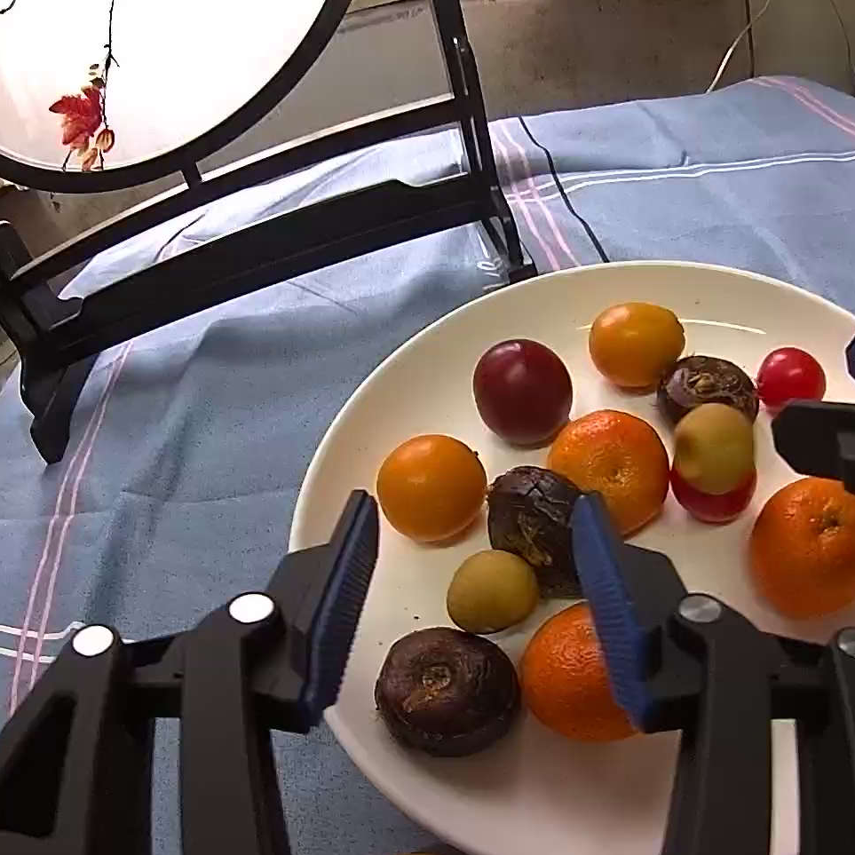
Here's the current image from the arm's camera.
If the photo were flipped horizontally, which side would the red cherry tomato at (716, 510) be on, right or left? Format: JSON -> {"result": "left"}
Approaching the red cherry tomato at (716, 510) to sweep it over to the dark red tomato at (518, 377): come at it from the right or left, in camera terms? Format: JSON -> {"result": "right"}
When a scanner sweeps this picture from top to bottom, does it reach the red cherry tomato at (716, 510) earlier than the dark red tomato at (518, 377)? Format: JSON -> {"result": "no"}
